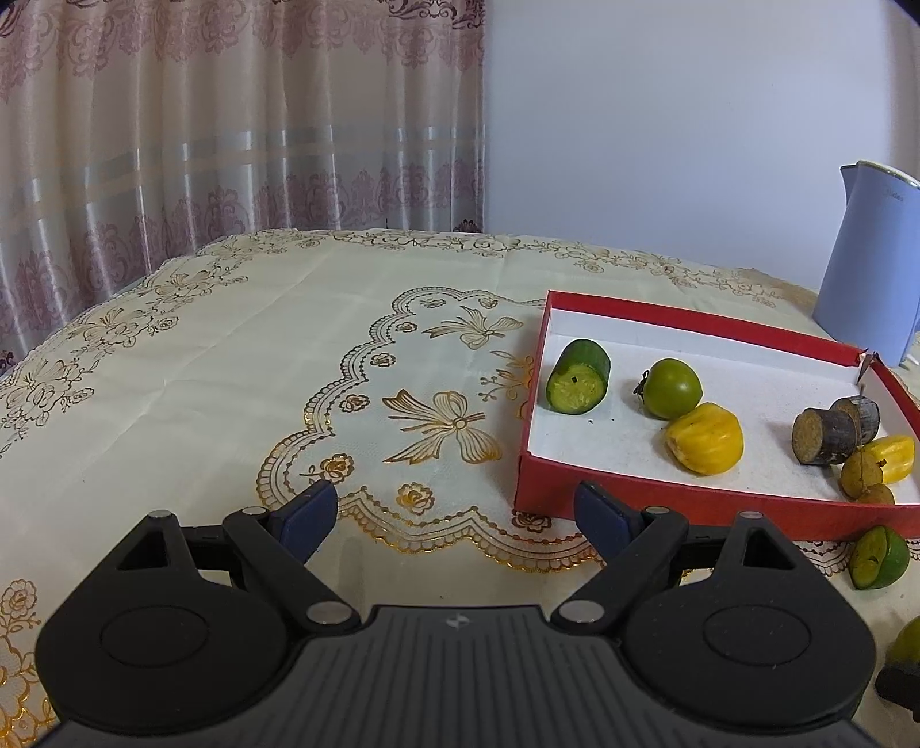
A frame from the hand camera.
Report the longest visible dimension of the cut green fruit at (579, 377). Use a full sentence. -> The estimated length of the cut green fruit at (579, 377) is 4.5 cm.
Compute the depth of the cut green fruit at (579, 377) in camera coordinates. Use a full sentence. -> Relative to the camera, the cut green fruit at (579, 377) sits at a depth of 22.6 cm.
Please tell me the depth of the dark slice at (822, 435) as seen from the camera. Use a full sentence. -> The depth of the dark slice at (822, 435) is 17.8 cm.
